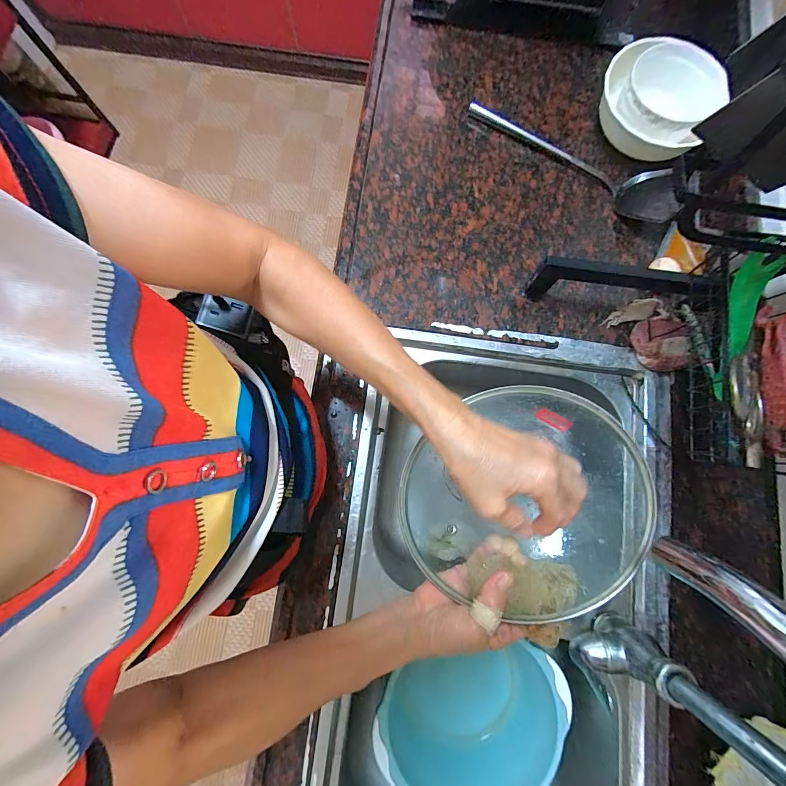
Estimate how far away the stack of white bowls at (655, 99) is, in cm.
57.4
